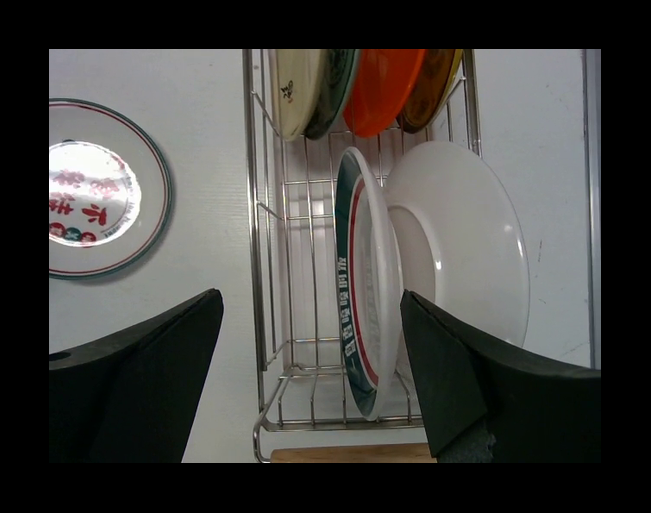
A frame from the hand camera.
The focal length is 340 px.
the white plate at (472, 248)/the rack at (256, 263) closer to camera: The white plate
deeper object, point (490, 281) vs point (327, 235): Point (327, 235)
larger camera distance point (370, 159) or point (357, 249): Point (370, 159)
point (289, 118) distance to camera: 0.33 metres
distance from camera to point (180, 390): 0.11 metres
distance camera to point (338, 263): 0.36 metres
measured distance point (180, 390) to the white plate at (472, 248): 0.16 metres
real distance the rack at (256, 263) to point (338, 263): 0.13 metres
